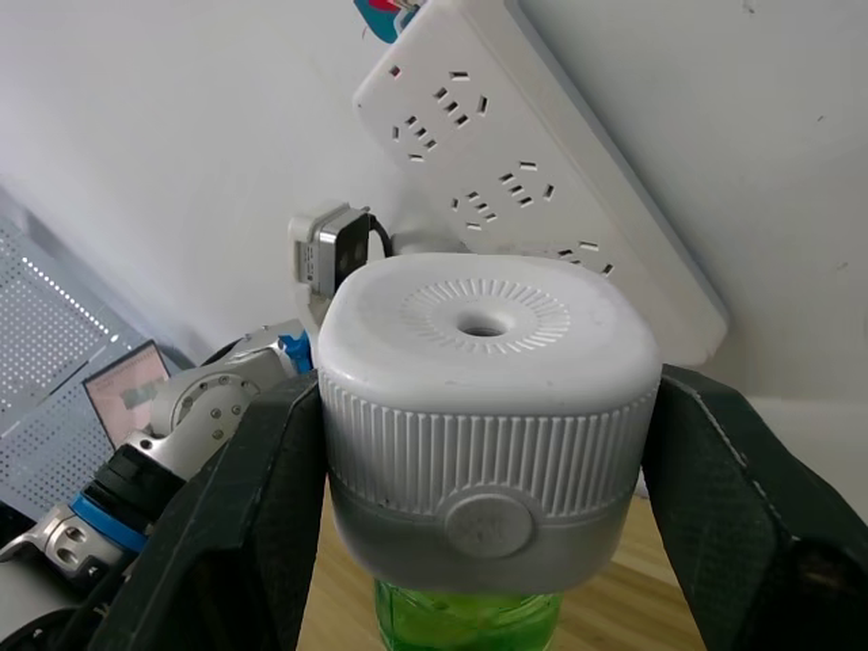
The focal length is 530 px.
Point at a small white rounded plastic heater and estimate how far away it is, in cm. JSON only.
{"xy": [490, 383], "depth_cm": 7.3}
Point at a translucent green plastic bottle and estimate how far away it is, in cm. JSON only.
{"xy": [417, 620], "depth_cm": 9.7}
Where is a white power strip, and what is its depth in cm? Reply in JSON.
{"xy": [475, 109], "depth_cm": 19.9}
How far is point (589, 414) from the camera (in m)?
0.072
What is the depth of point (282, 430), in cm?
7.3
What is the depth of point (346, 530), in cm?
9.0
